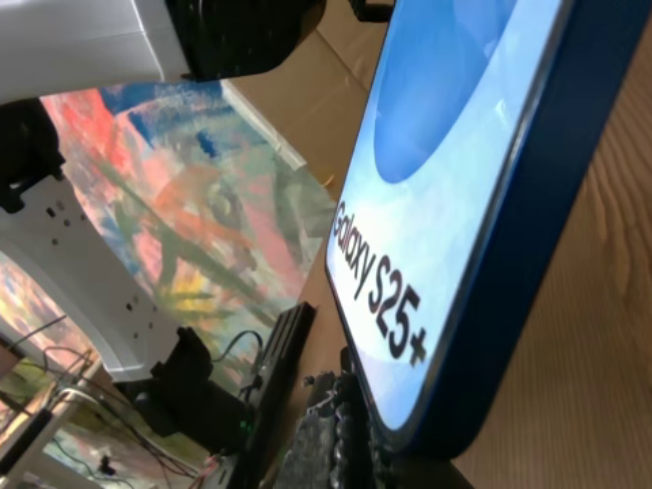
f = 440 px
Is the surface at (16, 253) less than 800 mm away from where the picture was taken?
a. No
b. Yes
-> b
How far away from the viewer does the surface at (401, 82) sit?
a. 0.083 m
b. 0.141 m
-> a
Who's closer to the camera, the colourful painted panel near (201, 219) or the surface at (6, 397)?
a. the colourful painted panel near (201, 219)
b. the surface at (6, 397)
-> a
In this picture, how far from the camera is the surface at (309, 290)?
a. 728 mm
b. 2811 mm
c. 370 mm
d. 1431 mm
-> a
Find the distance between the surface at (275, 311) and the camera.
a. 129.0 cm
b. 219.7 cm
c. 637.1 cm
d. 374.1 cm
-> a
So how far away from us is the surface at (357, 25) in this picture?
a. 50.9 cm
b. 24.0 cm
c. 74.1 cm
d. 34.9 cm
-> c
